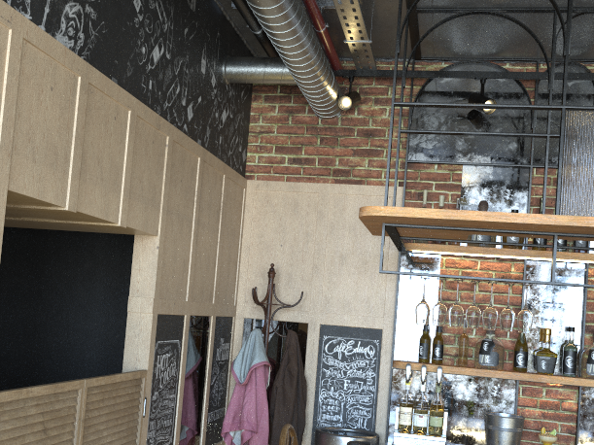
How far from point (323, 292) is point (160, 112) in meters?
1.91

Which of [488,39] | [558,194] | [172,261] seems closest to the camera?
[558,194]

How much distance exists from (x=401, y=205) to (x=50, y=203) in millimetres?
2882

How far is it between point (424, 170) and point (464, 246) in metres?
0.55

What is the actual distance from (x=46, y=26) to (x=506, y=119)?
3263 mm

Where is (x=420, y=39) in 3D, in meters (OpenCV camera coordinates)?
(0.63, -0.94, 4.50)

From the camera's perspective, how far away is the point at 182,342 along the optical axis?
432 centimetres

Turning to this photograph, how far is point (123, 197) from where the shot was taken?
3.41 meters

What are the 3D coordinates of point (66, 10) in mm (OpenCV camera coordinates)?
(-778, -714, 2867)

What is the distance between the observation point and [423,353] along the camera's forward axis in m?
5.06

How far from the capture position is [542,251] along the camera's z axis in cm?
501

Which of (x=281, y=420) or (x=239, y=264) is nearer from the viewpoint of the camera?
(x=281, y=420)

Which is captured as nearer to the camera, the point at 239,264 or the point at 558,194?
the point at 558,194

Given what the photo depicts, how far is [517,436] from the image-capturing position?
4.84 metres

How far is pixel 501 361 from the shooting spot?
497cm

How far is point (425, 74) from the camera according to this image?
5.14 metres

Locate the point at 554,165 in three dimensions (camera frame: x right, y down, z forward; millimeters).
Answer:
(1514, -332, 5183)

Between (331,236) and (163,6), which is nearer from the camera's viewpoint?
(163,6)

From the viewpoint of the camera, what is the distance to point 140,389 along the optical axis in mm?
3744

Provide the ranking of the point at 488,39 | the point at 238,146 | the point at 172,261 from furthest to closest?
the point at 238,146 > the point at 488,39 > the point at 172,261

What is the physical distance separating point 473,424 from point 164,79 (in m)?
2.74

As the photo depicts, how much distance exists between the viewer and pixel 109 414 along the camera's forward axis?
11.2 ft

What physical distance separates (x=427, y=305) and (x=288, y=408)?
60.8 inches
